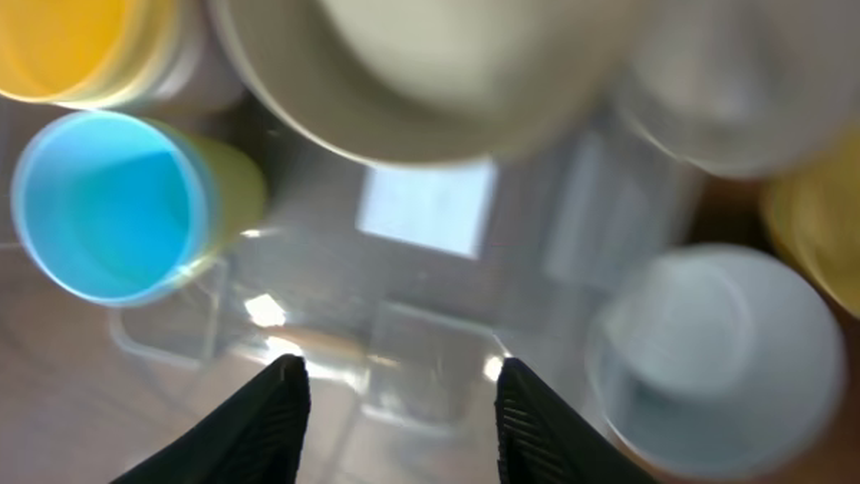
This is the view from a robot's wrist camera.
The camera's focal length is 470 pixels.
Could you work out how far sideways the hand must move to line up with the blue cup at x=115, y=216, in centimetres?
left: 13.8
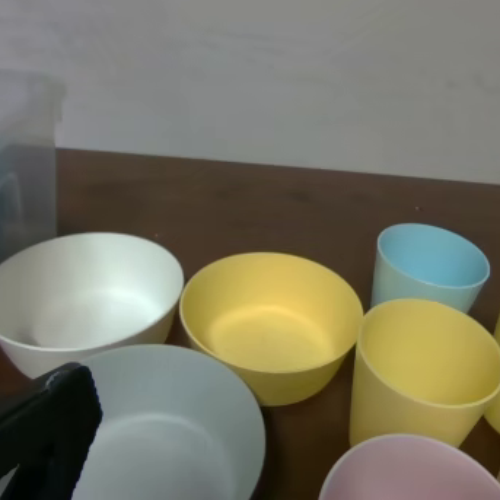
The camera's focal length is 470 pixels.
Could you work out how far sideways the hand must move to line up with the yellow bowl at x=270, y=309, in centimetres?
left: 3.7
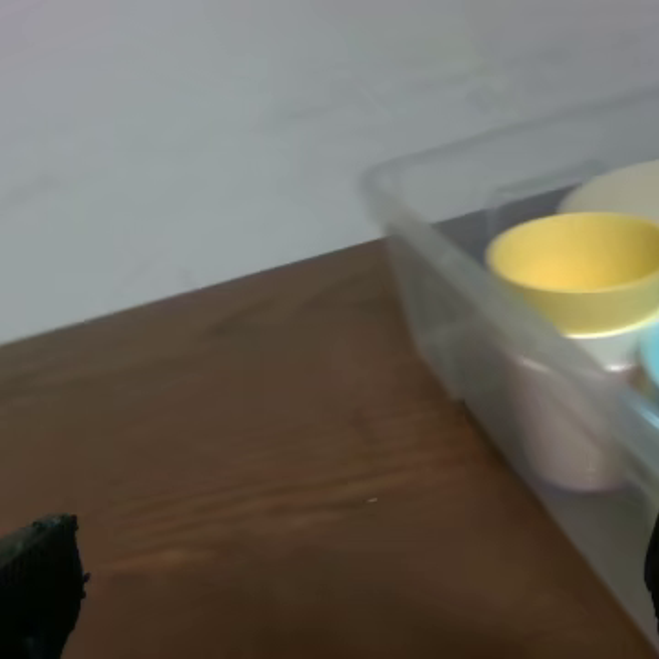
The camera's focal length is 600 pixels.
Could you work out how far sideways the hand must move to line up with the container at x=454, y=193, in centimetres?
right: 6.9
